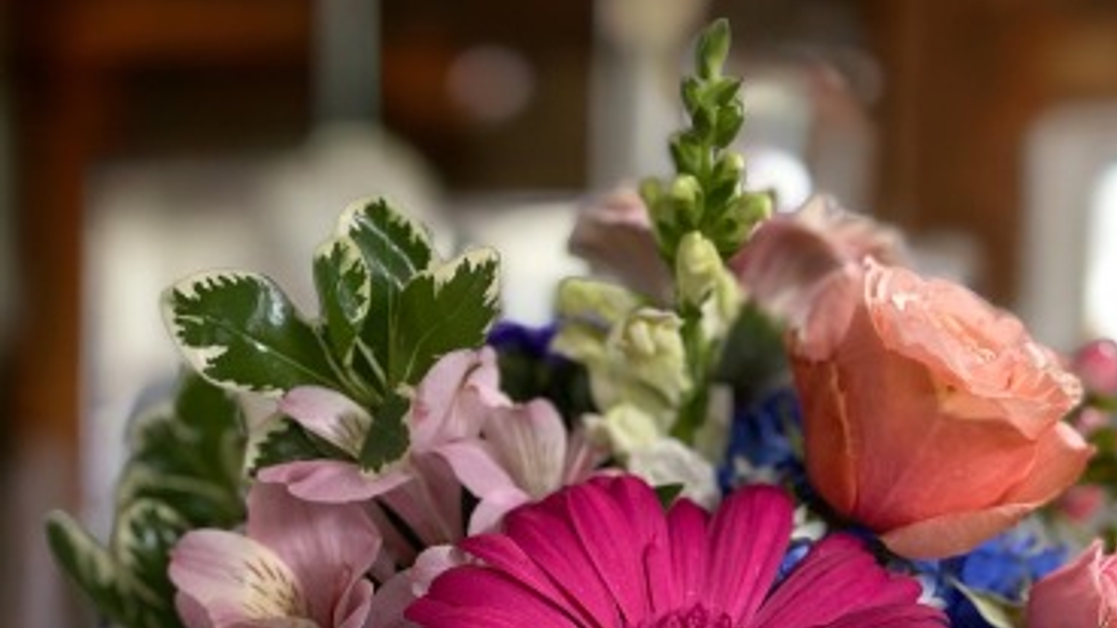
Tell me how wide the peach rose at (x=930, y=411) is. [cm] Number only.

5.7

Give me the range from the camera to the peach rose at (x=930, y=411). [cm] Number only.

66.0

